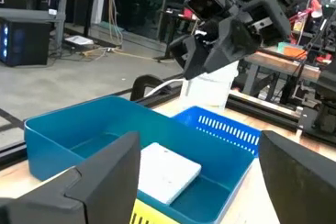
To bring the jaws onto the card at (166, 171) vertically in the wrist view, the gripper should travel 0.176 m down.
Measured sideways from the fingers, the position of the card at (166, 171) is 0.023 m to the left.
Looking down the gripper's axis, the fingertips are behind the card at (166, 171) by 0.238 m.
